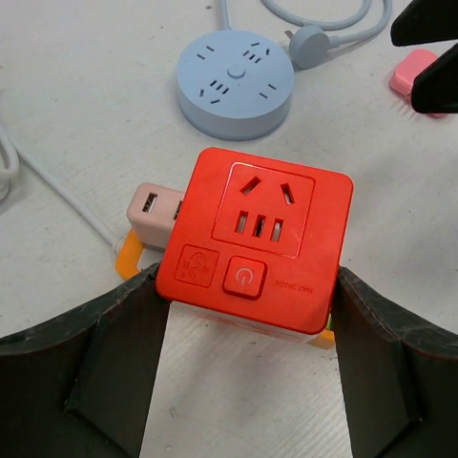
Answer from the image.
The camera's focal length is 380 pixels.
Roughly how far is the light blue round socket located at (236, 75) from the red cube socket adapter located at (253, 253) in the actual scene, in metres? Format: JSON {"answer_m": 0.231}
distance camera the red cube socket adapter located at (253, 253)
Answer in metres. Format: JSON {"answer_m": 0.127}
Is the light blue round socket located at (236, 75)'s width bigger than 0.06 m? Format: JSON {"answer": true}
